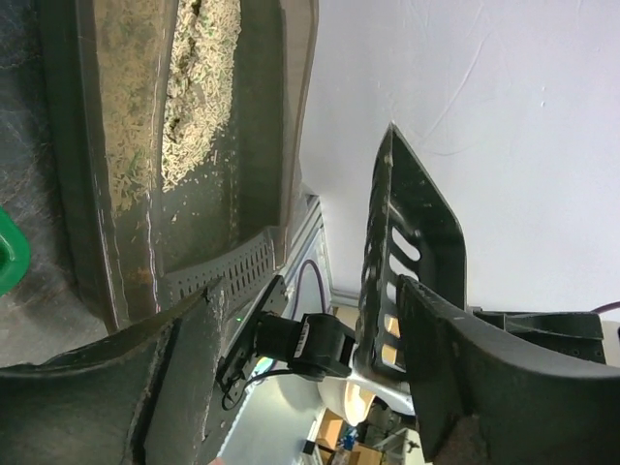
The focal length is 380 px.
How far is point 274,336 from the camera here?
0.54 metres

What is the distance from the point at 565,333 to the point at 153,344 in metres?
0.31

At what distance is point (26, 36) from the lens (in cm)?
23.7

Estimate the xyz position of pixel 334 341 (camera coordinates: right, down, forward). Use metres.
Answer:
(0.025, 0.146, 0.511)

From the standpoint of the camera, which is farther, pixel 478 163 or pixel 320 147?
pixel 320 147

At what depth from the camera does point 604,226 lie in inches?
24.02

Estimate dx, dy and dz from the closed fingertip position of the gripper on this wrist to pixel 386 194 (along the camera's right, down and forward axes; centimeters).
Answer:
(3.2, -3.6, 0.9)

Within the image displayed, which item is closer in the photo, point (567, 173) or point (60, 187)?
point (60, 187)

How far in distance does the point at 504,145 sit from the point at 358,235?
0.33 m

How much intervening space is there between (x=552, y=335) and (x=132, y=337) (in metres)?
0.30

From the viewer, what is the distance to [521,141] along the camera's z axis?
57.1 cm

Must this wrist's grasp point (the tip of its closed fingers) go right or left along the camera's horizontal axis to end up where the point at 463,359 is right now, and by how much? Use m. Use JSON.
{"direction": "right", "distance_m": 0.033}

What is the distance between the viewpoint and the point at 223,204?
46.0 centimetres

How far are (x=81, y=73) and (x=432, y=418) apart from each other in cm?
24.0

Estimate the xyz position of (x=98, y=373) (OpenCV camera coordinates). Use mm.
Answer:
(-34, 22, 59)

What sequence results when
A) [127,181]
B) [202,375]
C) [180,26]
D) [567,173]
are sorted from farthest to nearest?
[567,173] → [180,26] → [127,181] → [202,375]

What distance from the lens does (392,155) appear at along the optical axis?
16.5cm

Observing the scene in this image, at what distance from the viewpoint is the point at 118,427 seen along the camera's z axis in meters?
0.07

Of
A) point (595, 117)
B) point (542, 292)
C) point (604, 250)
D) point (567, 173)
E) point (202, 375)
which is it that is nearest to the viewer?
point (202, 375)

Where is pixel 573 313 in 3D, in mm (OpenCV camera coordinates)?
(203, 63, 297)

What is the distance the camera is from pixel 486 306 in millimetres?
807

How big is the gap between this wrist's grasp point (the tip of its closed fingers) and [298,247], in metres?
0.56

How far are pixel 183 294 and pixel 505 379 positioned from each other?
0.919 feet

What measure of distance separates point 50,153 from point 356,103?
1.526 ft

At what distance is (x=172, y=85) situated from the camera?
34.8 centimetres

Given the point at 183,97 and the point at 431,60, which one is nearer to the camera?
the point at 183,97

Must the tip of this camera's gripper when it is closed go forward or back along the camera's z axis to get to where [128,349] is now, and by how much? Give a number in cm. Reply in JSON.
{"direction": "back", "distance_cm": 7.3}
